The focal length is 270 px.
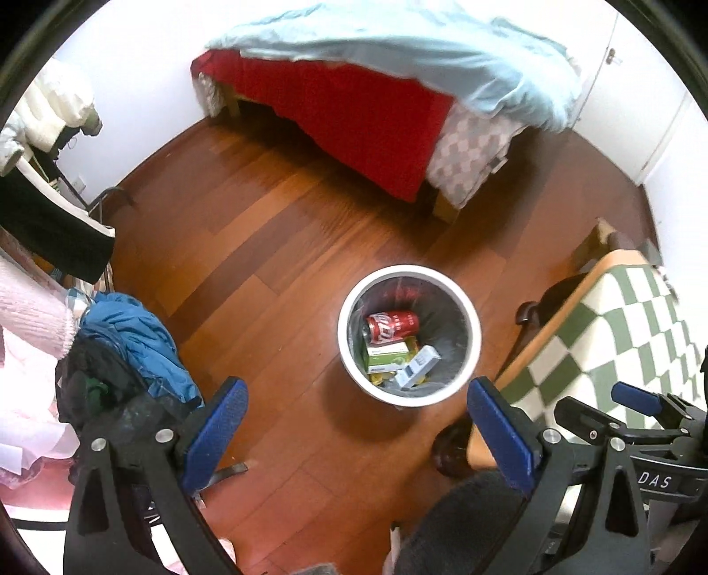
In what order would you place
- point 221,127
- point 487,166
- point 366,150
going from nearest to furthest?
point 487,166 < point 366,150 < point 221,127

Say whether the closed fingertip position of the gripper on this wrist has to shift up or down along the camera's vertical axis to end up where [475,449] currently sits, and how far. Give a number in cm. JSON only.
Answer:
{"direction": "down", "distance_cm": 16.7}

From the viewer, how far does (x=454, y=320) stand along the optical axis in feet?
1.627

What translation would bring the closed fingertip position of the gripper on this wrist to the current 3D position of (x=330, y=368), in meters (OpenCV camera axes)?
(-0.067, 0.143, 0.550)

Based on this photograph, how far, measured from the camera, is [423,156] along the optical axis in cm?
64.9

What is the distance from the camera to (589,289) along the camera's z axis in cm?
35.6

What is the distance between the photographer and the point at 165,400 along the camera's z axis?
42.4 centimetres

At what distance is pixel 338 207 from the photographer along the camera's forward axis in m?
0.901

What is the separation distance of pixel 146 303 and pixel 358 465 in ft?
2.811

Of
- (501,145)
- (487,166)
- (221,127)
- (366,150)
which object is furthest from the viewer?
(221,127)

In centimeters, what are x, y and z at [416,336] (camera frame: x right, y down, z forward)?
(14.1, 8.7, 62.9)

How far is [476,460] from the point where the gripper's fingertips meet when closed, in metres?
0.284

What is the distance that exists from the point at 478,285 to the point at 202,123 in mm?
1681

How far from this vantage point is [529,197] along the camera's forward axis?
97.7cm

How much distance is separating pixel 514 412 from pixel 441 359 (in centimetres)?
48.2

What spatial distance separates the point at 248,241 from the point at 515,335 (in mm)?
906

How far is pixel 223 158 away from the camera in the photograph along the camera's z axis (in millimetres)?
1038

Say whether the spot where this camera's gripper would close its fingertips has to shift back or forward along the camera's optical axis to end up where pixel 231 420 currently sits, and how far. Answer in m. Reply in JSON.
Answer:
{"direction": "back", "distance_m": 0.032}

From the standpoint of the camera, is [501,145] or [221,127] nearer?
[501,145]

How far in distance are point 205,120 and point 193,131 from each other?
0.099m

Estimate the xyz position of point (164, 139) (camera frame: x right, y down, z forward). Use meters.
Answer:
(-1.094, -0.911, 1.047)

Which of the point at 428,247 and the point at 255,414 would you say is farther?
the point at 428,247

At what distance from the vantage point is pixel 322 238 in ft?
2.777

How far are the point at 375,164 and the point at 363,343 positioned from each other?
0.563 metres

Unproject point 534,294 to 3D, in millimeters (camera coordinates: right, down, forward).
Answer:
(602, -18, 780)

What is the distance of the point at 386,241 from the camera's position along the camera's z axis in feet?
2.769
